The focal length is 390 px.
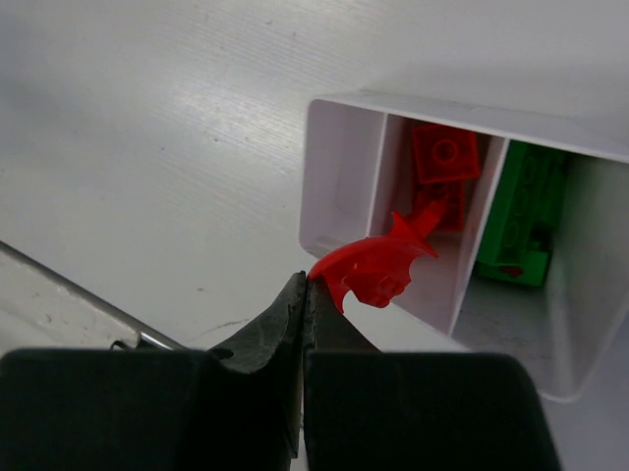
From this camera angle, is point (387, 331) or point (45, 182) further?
point (45, 182)

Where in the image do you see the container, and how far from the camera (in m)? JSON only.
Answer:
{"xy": [339, 167], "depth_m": 0.280}

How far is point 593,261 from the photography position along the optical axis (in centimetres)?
15.9

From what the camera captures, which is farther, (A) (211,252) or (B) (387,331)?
(A) (211,252)

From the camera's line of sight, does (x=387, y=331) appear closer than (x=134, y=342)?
Yes

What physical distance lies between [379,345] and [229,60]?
261 millimetres

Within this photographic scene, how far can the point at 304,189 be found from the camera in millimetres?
227

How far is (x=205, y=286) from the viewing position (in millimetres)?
386

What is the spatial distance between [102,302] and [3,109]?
0.231m

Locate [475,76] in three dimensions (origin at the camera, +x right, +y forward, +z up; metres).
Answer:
(0.093, 0.234, 0.096)

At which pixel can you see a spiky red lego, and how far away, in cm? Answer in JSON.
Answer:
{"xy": [378, 265], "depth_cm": 15.3}

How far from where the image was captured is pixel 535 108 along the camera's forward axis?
229mm

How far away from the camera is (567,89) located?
8.65 inches

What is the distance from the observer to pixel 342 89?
0.868ft

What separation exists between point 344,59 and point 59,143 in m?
0.306

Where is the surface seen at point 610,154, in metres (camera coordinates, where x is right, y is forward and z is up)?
(0.090, 0.119, 0.025)

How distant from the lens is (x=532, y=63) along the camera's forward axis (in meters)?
0.221

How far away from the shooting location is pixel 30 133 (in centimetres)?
39.2

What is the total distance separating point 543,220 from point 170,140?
0.290 m

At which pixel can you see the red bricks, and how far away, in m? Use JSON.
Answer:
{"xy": [444, 155], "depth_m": 0.215}
